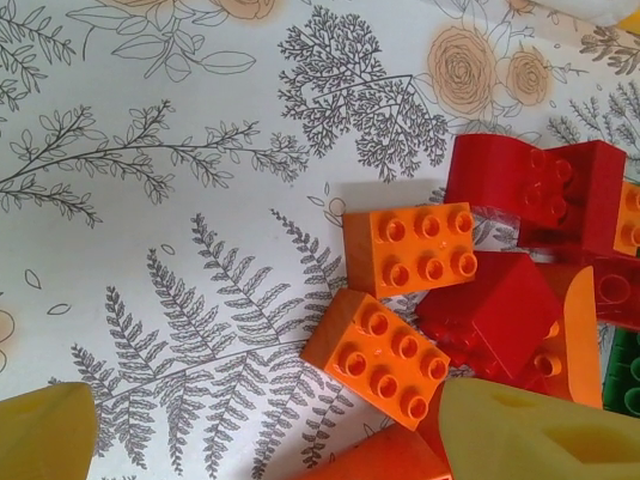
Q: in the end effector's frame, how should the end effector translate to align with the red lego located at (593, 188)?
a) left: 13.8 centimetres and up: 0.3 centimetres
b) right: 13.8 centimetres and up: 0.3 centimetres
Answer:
b
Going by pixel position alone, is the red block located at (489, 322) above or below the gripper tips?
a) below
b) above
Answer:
b
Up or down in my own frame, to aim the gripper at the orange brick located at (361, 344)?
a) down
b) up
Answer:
a
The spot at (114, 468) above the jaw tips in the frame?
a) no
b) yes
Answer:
a
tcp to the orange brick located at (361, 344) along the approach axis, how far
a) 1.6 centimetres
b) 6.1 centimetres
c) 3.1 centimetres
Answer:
b
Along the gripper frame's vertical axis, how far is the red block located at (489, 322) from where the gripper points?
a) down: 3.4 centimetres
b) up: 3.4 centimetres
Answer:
a
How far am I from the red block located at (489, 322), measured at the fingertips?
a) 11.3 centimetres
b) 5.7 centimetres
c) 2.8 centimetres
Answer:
a
